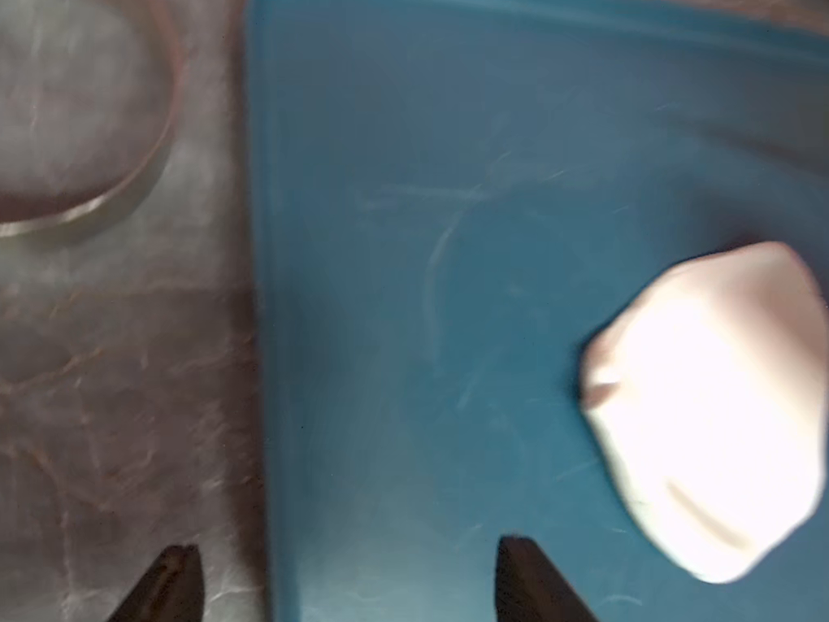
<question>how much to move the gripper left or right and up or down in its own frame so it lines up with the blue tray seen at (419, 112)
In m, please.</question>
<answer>right by 0.025 meters, up by 0.044 meters</answer>
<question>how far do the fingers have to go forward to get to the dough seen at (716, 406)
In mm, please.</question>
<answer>roughly 93 millimeters</answer>
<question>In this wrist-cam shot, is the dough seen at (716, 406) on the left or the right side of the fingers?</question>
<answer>right</answer>
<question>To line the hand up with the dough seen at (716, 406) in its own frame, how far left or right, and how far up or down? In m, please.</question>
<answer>right by 0.134 meters, down by 0.048 meters</answer>
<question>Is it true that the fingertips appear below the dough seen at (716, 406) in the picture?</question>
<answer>yes</answer>
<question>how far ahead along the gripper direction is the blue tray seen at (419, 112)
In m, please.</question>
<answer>roughly 0.131 meters</answer>
